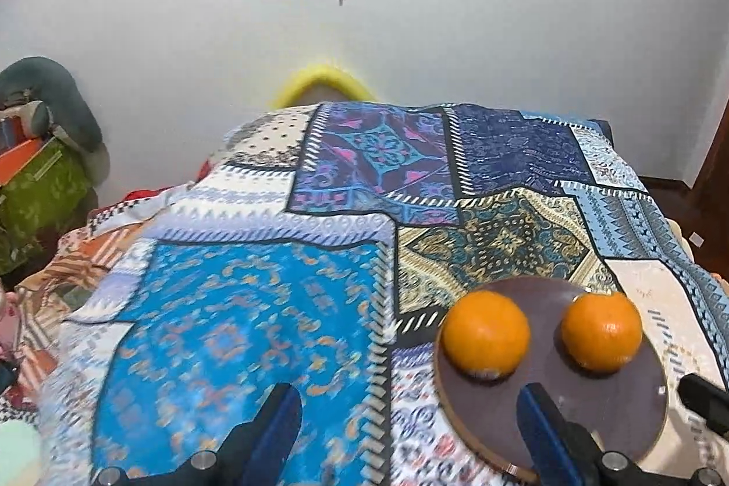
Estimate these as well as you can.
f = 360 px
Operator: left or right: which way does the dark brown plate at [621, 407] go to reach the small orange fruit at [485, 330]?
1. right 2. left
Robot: 2
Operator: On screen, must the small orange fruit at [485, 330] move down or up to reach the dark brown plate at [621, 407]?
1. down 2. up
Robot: 1
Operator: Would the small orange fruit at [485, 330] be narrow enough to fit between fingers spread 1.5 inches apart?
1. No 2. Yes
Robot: 1
